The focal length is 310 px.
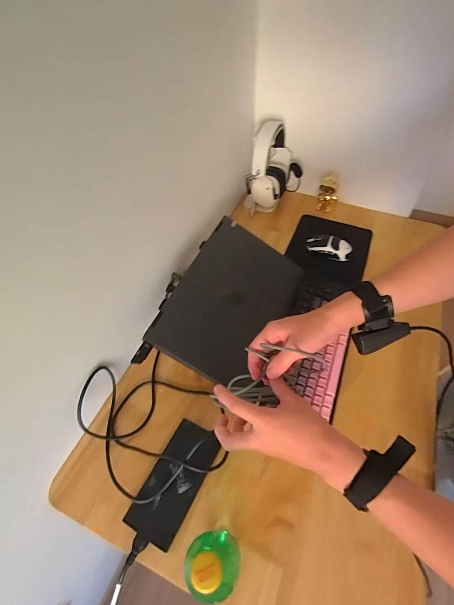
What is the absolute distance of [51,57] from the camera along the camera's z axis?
1.724ft

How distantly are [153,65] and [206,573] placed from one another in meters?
0.743

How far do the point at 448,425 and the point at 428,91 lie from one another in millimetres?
747

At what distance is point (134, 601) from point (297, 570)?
112.1 centimetres

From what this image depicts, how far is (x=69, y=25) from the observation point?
459 mm

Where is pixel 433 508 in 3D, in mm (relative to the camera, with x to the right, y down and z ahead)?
(204, 204, 306)

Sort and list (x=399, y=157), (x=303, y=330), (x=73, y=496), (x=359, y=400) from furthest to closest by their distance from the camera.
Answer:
(x=399, y=157) > (x=359, y=400) > (x=73, y=496) > (x=303, y=330)

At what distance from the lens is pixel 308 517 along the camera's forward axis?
507 mm

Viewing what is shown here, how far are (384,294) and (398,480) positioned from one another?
21.0 cm

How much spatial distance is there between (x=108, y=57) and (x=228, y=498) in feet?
2.579

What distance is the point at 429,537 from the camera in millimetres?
293

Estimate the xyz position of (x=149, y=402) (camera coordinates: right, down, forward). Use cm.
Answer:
(-15.7, 20.1, 62.4)

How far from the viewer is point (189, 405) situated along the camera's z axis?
24.63 inches

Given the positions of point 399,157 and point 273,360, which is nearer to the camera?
point 273,360

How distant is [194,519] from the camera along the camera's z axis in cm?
51.1

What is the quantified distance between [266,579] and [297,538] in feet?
0.239

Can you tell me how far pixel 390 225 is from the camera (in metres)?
0.926

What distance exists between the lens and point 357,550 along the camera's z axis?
479 mm

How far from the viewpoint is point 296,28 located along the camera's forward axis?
22.04 inches

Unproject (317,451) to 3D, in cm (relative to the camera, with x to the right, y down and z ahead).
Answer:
(10.4, 17.2, 35.8)

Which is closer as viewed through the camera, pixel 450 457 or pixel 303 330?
pixel 303 330

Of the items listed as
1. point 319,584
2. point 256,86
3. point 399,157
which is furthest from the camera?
point 399,157
